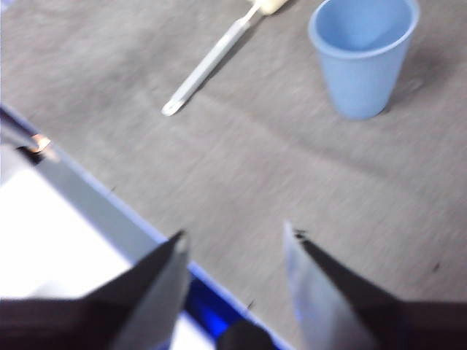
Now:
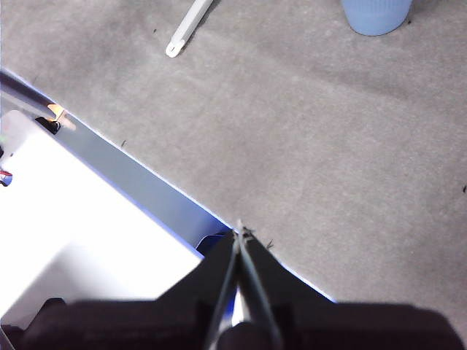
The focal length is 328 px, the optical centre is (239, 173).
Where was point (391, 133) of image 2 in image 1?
[369, 209]
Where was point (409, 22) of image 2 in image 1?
[387, 112]
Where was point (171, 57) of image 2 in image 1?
[168, 115]
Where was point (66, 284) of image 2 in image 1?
hidden
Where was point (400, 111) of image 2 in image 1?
[377, 189]
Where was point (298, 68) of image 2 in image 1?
[286, 139]
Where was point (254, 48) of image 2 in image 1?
[247, 116]
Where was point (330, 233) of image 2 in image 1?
hidden
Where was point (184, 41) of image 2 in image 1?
[182, 101]
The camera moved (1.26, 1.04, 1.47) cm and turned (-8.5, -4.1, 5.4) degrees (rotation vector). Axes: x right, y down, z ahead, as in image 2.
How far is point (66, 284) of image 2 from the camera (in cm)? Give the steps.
Match in image 1: hidden, so can't triangulate
Depth ≈ 36.8 cm
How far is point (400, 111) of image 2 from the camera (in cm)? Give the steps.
Match in image 1: (377, 189)
Lens distortion: small
With the camera's turn undone = (377, 189) rotated by (8.5, 4.1, -5.4) degrees = (405, 125)
Shift in y = 125 - 111 = 14 px
Pixels from centre = 125 - 173 = -48 px
Depth = (focal length · move down - pixels from centre · move ahead) / shift = (328 · 1.04 - (-48) · 1.47) / 14 = (341.12 - (-70.56)) / 14 = 411.68 / 14 = 29.4 cm
